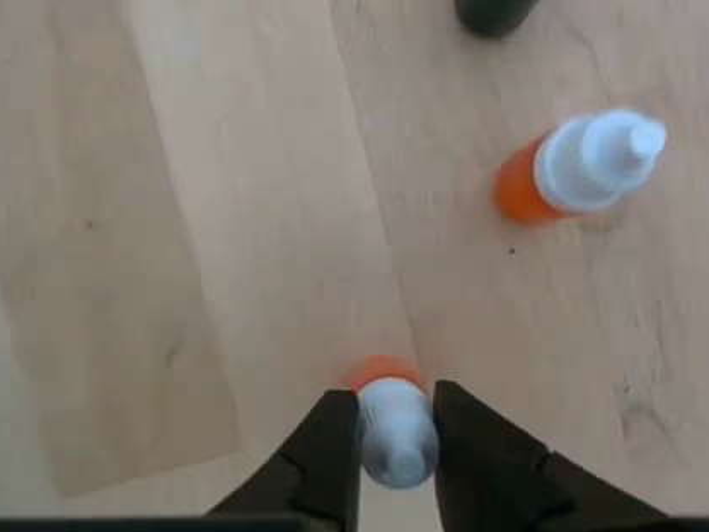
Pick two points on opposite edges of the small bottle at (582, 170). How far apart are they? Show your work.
Real span ≈ 1.7 cm
Endpoints: (572, 119), (590, 211)
Span in pixels = √((590 - 572)² + (211 - 119)²) = 94 px
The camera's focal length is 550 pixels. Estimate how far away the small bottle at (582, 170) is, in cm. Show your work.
Depth = focal length × real span / span in pixels = 550 × 1.7 / 94 = 9.9 cm
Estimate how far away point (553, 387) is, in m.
0.135
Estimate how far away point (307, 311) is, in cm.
13.3
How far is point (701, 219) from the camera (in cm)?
13.5
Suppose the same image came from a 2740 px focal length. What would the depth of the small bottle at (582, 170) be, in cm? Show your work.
Depth = focal length × real span / span in pixels = 2740 × 1.7 / 94 = 49.6 cm
